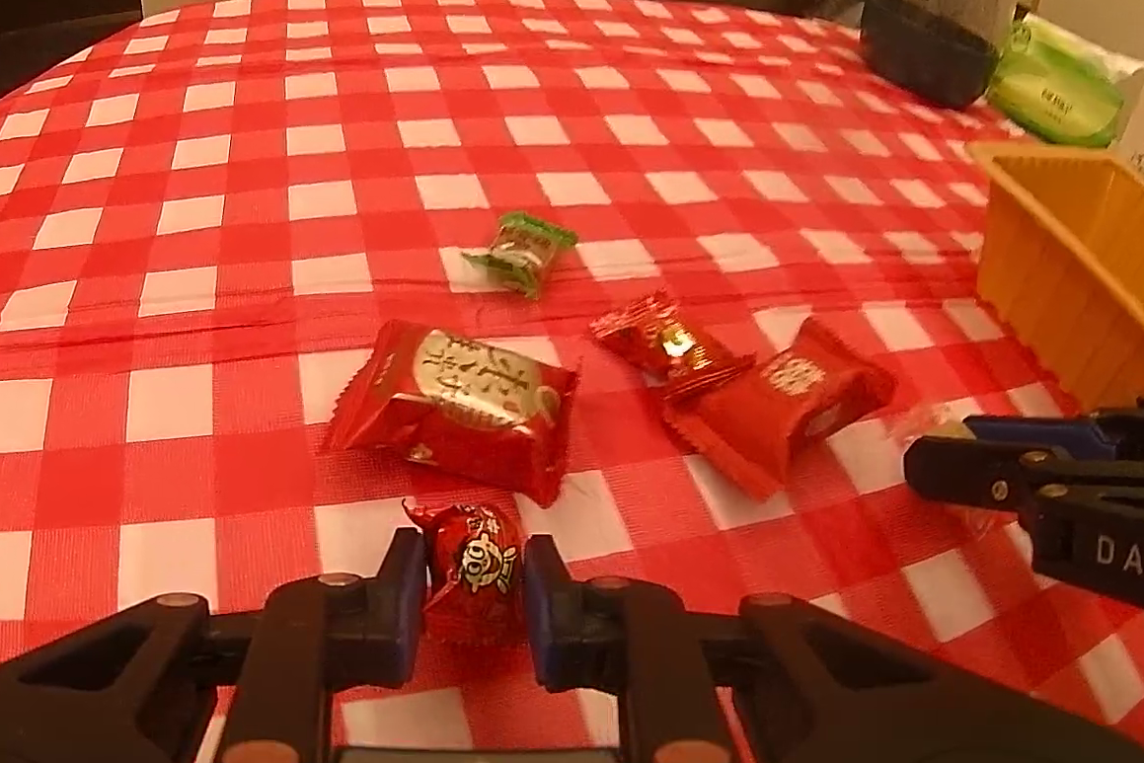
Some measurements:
- further back: the red pack at pixel (449, 402) or the red candy at pixel (472, 545): the red pack
- the red pack at pixel (449, 402) max extent: 6.2 centimeters
- object width the red pack at pixel (449, 402): 3.6 centimeters
- the red candy at pixel (472, 545) ↔ the red pack at pixel (449, 402) distance: 5.4 centimeters
